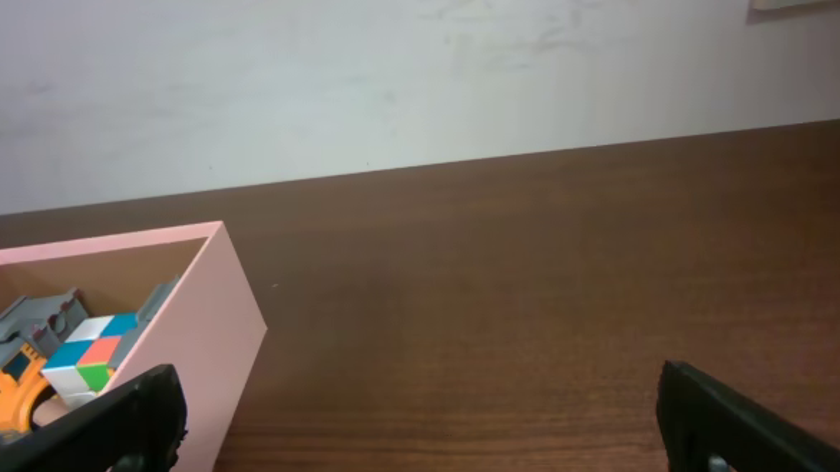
Does reaching the box at (204, 333) mean moving the hand left or right?
=> left
How far ahead of your fingertips is the box at (204, 333), counting only the way the gripper faces, in inches?
=> around 6.2 inches
